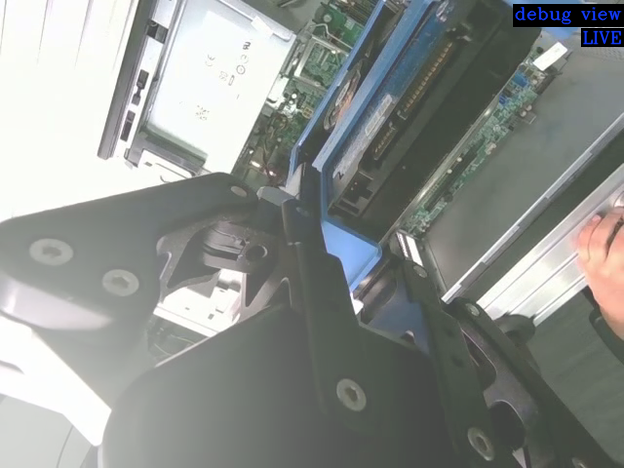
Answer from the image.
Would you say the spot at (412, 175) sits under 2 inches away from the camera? no
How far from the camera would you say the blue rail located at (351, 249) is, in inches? Roughly 5.4 inches.
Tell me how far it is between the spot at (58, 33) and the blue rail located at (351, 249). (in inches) 18.5 inches or so.
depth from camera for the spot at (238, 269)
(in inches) I'd say 4.3 inches.
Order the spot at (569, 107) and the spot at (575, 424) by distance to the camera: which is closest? The closer one is the spot at (575, 424).
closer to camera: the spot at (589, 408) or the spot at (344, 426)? It's the spot at (344, 426).
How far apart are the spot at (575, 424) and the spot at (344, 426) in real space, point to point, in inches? Best guess: 2.7 inches.
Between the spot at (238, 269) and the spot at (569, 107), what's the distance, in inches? Around 15.3 inches.
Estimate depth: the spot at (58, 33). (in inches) It's roughly 16.7 inches from the lens.
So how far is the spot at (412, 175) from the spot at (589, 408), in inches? 94.4 inches or so.
